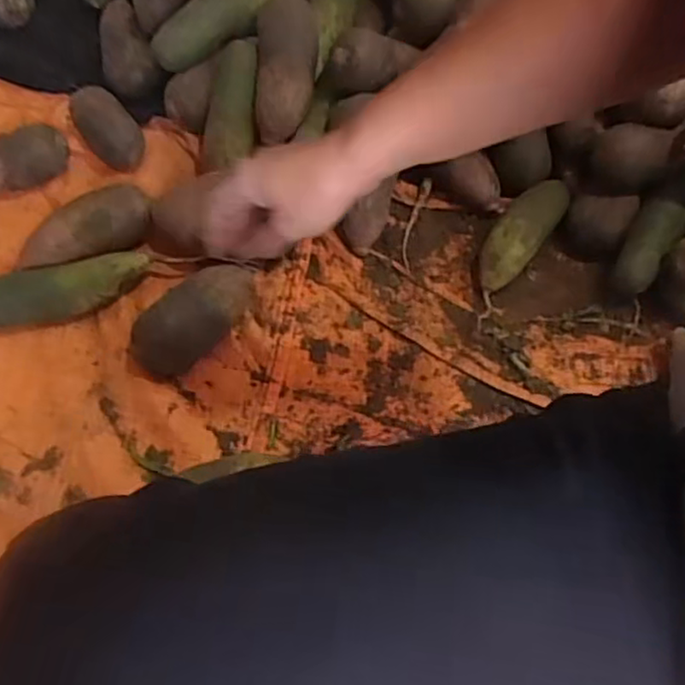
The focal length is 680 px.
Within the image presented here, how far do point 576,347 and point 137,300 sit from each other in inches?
18.64

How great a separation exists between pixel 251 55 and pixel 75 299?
331 mm

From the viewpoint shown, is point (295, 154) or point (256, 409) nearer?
point (295, 154)

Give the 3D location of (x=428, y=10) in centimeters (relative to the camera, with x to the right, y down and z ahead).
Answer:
(9.3, -35.9, 73.8)

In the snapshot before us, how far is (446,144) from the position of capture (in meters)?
0.391

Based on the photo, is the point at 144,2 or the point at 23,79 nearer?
the point at 144,2

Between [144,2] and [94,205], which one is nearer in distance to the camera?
[94,205]

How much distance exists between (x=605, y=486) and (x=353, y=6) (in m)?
0.798

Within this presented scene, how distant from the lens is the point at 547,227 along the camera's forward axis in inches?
29.08

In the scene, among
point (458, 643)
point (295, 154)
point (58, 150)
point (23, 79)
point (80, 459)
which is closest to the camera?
point (458, 643)

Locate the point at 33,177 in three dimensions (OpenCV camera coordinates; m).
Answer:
(-0.349, -0.187, 0.770)

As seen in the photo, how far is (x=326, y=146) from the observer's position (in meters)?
0.409

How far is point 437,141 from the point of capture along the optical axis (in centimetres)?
38.7

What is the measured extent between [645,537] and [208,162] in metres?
0.637

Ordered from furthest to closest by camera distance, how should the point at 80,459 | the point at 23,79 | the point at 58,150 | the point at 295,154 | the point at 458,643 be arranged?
the point at 23,79 → the point at 58,150 → the point at 80,459 → the point at 295,154 → the point at 458,643

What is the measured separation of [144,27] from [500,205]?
18.44 inches

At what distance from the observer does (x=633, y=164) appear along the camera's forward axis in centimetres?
72.5

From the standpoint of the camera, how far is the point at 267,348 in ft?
2.354

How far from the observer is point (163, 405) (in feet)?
2.226

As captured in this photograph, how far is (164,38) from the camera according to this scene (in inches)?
29.76

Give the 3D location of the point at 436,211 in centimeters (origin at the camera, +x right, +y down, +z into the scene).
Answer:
(11.0, -15.5, 80.6)

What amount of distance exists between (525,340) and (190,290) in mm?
354

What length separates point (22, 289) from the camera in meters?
0.685
